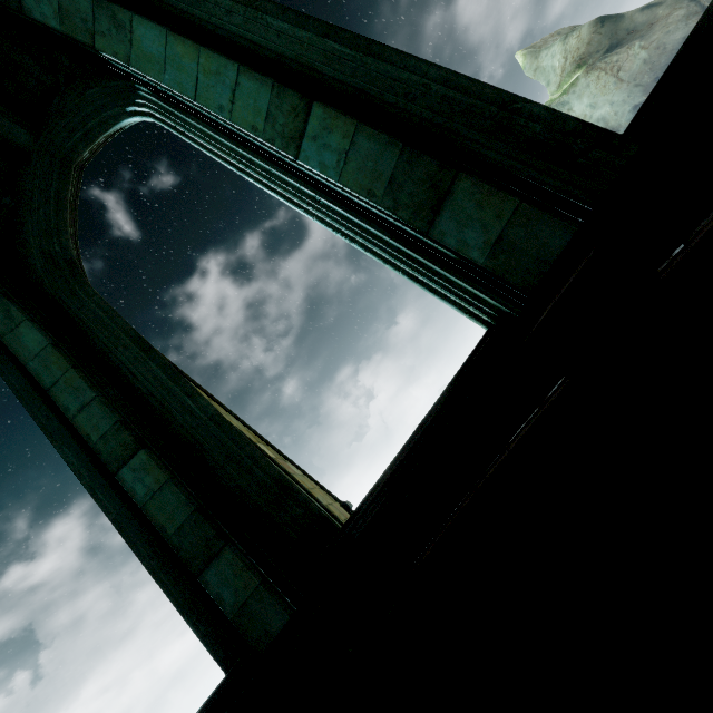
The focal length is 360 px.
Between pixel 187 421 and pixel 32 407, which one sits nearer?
pixel 187 421

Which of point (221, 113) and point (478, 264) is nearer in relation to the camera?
point (478, 264)

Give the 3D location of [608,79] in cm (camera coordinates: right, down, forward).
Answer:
(2371, -2601, 3350)

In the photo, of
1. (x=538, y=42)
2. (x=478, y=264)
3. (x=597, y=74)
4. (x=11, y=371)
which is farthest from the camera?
(x=538, y=42)

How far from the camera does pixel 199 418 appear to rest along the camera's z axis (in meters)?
3.61

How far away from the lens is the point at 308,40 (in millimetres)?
2605

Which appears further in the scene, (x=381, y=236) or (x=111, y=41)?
(x=111, y=41)

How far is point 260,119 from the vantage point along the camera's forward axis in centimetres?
275

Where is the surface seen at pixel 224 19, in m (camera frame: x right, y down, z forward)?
(-1.08, -2.75, 2.91)

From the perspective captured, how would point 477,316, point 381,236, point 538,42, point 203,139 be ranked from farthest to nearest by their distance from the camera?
point 538,42 > point 203,139 > point 381,236 > point 477,316

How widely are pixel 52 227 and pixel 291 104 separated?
4007 mm

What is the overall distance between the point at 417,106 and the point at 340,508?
6.72 metres

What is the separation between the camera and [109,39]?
3.29 meters

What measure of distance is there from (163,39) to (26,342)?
323cm

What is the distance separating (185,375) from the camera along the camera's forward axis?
22.8 feet

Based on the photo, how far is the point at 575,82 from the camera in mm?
35781

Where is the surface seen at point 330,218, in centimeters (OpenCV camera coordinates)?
(-23, -121, 314)

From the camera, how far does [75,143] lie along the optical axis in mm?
4531

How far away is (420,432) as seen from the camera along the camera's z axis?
9.46 feet

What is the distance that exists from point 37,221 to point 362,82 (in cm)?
463

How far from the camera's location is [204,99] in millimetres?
3000

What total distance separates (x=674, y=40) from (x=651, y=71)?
2.20 meters

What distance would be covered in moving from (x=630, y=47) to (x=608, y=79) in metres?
2.44
